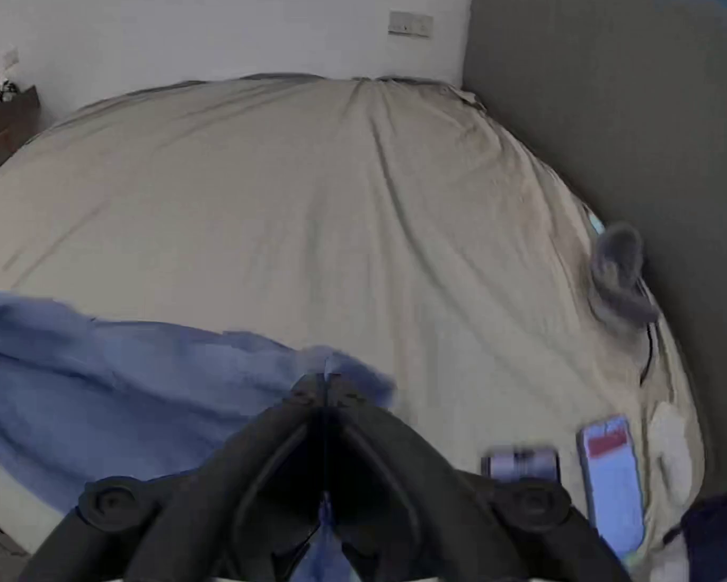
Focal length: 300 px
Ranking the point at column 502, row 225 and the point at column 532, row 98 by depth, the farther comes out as the point at column 532, row 98.
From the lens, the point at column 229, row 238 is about 42.0 centimeters away.
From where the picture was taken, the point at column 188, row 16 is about 67.5 centimeters away.
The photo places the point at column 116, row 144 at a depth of 59.9 centimeters.
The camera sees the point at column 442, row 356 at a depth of 34.3 centimeters.
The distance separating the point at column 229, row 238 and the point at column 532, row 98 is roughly 84.4 centimeters.
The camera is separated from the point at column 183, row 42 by 74.9 centimeters.
